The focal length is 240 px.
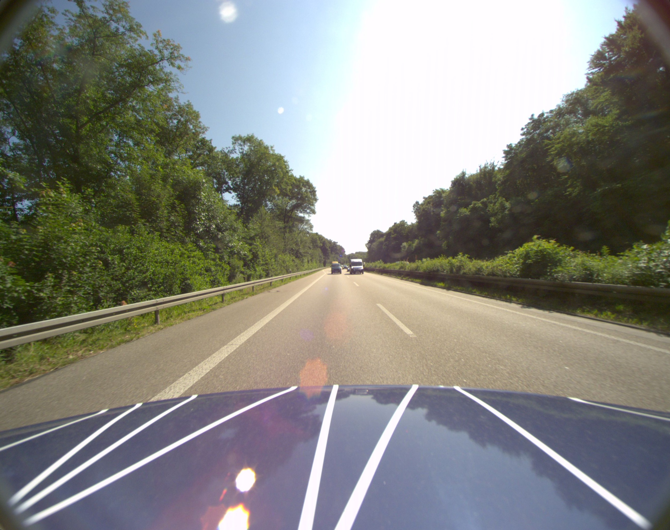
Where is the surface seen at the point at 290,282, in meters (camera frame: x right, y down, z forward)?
(-4.54, 1.51, 23.38)

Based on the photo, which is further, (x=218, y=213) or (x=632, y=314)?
(x=218, y=213)

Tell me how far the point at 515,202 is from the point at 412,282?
20076mm

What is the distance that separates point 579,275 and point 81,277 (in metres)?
14.6

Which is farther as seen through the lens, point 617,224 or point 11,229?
point 617,224

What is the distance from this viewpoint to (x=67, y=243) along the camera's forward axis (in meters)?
6.51

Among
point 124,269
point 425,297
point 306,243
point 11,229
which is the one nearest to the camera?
point 11,229

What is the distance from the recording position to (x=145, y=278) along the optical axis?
8.49 m

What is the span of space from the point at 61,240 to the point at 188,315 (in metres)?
3.92

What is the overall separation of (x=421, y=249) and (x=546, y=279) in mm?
60033

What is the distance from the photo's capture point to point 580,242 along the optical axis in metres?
22.9

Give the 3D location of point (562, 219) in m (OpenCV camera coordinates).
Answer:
(22.46, -4.76, 23.33)

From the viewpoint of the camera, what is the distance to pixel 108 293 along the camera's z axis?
722cm

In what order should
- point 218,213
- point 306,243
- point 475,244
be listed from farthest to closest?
point 306,243 > point 475,244 > point 218,213

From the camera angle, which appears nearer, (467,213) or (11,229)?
(11,229)

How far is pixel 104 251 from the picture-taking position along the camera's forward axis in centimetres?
775

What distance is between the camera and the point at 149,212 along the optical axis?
11615 mm

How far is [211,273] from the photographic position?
1314cm

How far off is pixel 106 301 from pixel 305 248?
41.5 meters

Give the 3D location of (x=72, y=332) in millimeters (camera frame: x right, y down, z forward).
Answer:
(-5140, 1255, 4583)

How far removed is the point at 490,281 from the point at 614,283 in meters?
4.17

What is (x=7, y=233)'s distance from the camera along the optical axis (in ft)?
20.2

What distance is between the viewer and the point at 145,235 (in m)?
9.99
